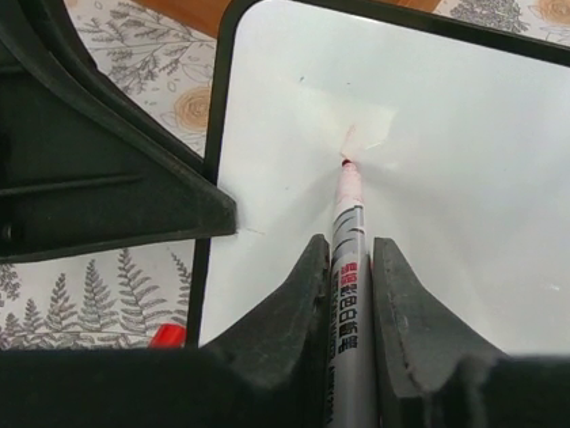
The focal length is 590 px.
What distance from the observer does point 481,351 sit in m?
0.078

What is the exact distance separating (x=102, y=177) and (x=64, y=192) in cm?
1.4

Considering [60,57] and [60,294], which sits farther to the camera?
[60,294]

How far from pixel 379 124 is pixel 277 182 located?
4.3 centimetres

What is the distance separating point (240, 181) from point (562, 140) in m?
0.110

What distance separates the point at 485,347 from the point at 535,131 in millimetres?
116

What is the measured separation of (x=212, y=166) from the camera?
0.703 ft

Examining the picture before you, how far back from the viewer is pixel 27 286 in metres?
0.354

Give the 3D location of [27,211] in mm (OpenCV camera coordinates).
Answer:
(-85, -1, 208)

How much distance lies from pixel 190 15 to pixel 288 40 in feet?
0.881

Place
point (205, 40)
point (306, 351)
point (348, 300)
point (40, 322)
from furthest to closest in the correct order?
1. point (205, 40)
2. point (40, 322)
3. point (348, 300)
4. point (306, 351)

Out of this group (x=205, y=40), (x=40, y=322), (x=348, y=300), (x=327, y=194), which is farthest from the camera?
(x=205, y=40)

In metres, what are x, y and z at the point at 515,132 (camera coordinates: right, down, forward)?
(0.073, -0.026, 0.177)

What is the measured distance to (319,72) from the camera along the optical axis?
0.189m

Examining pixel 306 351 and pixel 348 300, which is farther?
pixel 348 300

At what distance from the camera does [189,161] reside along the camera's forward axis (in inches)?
8.59

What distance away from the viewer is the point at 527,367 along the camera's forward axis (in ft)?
0.107

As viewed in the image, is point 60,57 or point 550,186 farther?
point 60,57

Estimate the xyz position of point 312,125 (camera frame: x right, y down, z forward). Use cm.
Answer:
(1.0, -3.0, 19.7)

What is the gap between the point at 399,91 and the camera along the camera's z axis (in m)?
0.184

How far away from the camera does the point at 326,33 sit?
0.602 feet

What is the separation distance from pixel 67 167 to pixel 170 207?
0.036 metres

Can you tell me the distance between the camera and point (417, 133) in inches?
7.35
